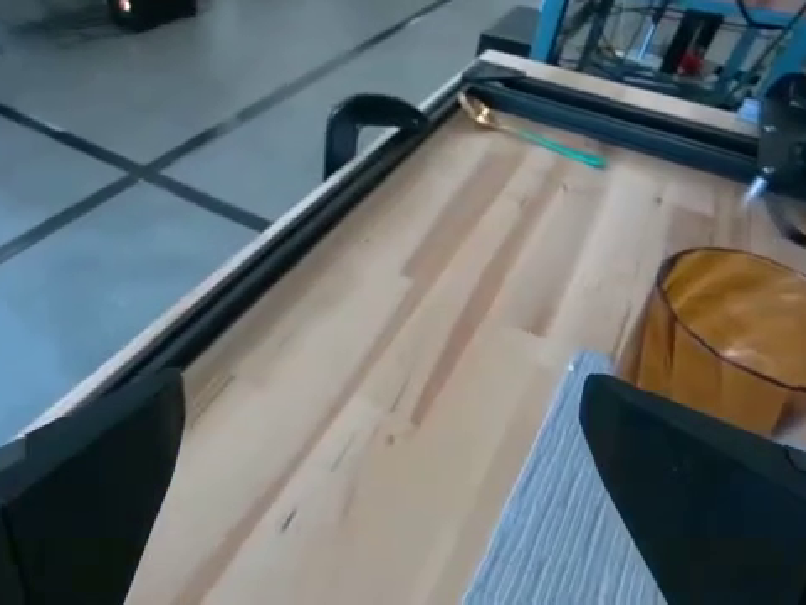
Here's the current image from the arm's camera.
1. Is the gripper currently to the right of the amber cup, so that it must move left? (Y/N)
N
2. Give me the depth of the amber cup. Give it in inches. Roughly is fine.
11
